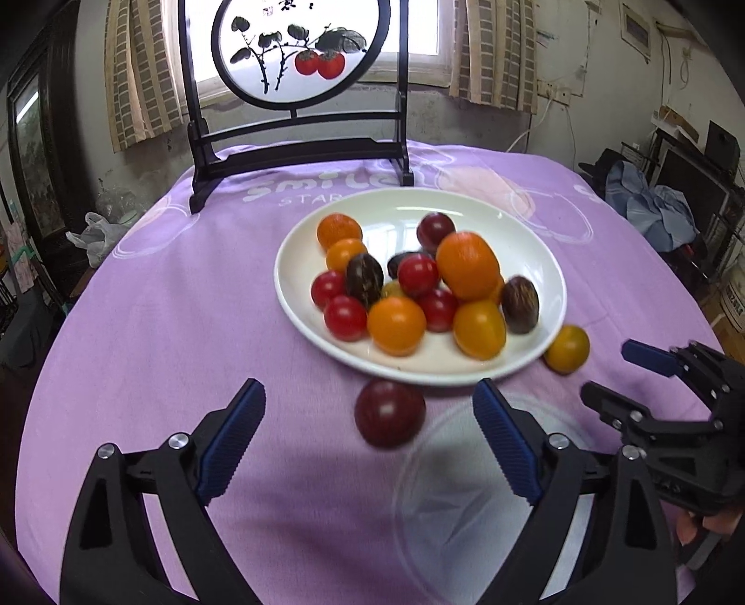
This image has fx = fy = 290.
The red tomato @ <345, 316>: how wide?
Roughly 2.8 centimeters.
How far away does the red tomato @ <345, 316> sit from the point where this was shot?
Roughly 18.8 centimeters.
Give me the range from the camera to the white plate @ <389, 215>.
Roughly 31.2 centimeters.
